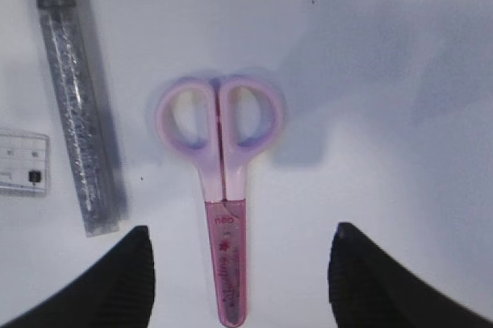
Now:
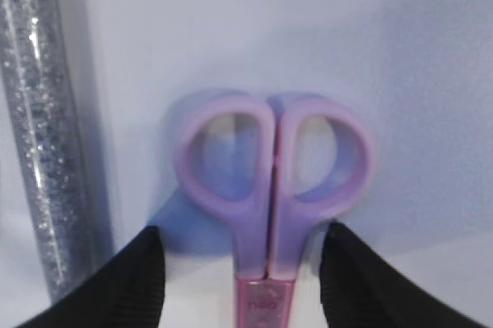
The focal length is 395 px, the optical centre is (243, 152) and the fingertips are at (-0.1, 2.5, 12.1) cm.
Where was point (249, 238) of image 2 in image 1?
[209, 172]
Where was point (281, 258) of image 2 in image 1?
[232, 185]
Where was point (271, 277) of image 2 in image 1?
[228, 199]
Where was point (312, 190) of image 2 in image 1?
[249, 138]
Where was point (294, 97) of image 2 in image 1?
[226, 77]
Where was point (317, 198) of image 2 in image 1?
[251, 144]
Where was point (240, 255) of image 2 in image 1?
[205, 186]
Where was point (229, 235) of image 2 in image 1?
[197, 173]
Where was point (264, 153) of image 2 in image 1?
[210, 115]
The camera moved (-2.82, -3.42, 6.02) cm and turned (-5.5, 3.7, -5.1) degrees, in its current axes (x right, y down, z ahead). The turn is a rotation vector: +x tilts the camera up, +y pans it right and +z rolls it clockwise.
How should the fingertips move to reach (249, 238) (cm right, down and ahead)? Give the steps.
In image 1: (209, 172)
Lens distortion: small
With the camera's turn undone = (209, 172) rotated by (5.5, -3.7, 5.1) degrees = (183, 130)
Parallax in y = 130 - 238 = -108 px
Pixels from centre = 130 - 152 = -22 px
Depth = (focal length * move down - pixels from centre * move ahead) / parallax = (395 * (-3.42) - (-22) * 6.02) / (-108) = (-1350.9 - (-132.44)) / (-108) = -1218.46 / (-108) = 11.3 cm
Right of the camera = (x - centre x) * depth / focal length = (249 - 243) * 11.3 / 395 = 0.2 cm
Down from the camera = (y - centre y) * depth / focal length = (238 - 152) * 11.3 / 395 = 2.5 cm
From the fingertips = (right, down, depth) - fingertips = (0.2, 2.5, 11.3) - (-0.1, 2.5, 12.1) = (0.3, 0.0, -0.8) cm
Between the fingers? yes
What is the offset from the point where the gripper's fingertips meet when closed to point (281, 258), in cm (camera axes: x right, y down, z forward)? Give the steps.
In image 1: (232, 185)
Lens distortion: small
With the camera's turn undone = (232, 185) rotated by (5.5, -3.7, 5.1) degrees = (205, 145)
Parallax in y = 145 - 258 = -113 px
Pixels from centre = 145 - 152 = -7 px
Depth = (focal length * move down - pixels from centre * move ahead) / parallax = (395 * (-3.42) - (-7) * 6.02) / (-113) = (-1350.9 - (-42.14)) / (-113) = -1308.76 / (-113) = 11.6 cm
Right of the camera = (x - centre x) * depth / focal length = (281 - 243) * 11.6 / 395 = 1.1 cm
Down from the camera = (y - centre y) * depth / focal length = (258 - 152) * 11.6 / 395 = 3.1 cm
From the fingertips = (right, down, depth) - fingertips = (1.1, 3.1, 11.6) - (-0.1, 2.5, 12.1) = (1.2, 0.6, -0.5) cm
Between the fingers? yes
